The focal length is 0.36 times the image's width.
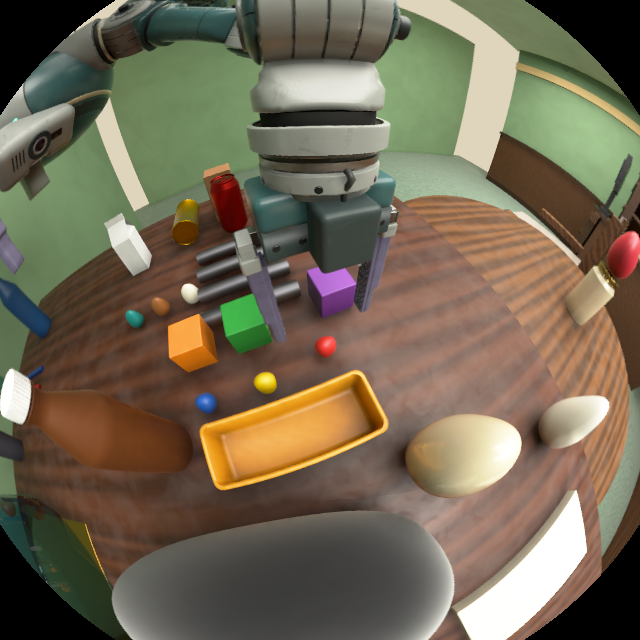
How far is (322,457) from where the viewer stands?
17.9cm

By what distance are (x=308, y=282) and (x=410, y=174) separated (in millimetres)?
3065

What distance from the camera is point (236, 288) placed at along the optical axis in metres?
0.332

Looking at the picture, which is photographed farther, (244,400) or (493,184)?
(493,184)

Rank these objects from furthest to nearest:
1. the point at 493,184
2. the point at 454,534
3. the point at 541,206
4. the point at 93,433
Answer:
the point at 493,184, the point at 541,206, the point at 454,534, the point at 93,433

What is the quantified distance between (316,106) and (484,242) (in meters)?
0.651

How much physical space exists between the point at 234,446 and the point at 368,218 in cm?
25.8

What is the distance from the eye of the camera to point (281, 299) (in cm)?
31.9

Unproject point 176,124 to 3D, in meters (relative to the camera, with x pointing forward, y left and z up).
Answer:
(1.611, 1.699, 2.315)

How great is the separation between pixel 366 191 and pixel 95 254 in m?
1.671

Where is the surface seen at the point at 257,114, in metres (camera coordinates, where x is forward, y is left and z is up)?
(1.955, 0.776, 2.553)

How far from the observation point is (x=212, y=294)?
32.2 centimetres

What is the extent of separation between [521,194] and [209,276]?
442.3 cm

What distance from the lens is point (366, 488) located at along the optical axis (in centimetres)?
19.9

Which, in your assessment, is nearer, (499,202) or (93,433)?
(93,433)

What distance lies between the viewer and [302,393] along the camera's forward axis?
213 millimetres

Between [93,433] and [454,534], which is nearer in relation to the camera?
[93,433]

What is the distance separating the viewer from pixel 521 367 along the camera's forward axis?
0.861ft

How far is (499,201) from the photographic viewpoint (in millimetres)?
2271

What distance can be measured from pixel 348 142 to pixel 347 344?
0.250 m

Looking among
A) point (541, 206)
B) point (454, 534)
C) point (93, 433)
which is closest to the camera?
point (93, 433)

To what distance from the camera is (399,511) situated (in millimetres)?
180

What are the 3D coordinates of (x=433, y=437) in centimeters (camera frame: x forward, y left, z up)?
(14.5, -8.7, -9.0)
